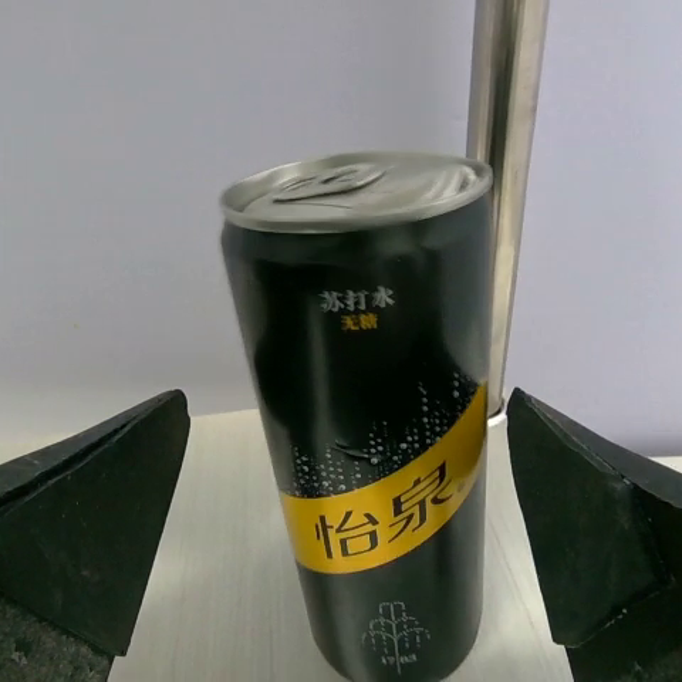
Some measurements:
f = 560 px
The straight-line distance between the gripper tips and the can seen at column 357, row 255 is 3 inches.
